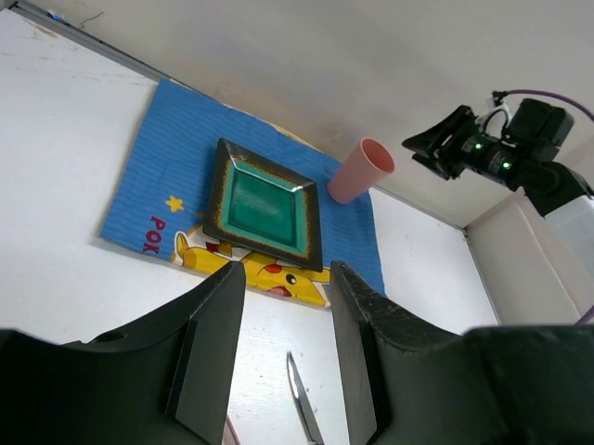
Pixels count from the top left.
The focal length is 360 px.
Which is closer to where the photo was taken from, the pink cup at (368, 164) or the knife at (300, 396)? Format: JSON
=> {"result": "knife"}
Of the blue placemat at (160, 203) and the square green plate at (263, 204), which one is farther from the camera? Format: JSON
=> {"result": "square green plate"}
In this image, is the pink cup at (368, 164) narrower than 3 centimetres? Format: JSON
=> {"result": false}
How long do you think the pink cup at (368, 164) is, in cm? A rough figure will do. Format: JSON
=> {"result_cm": 14}
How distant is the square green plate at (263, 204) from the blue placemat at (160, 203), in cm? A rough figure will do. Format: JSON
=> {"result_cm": 17}
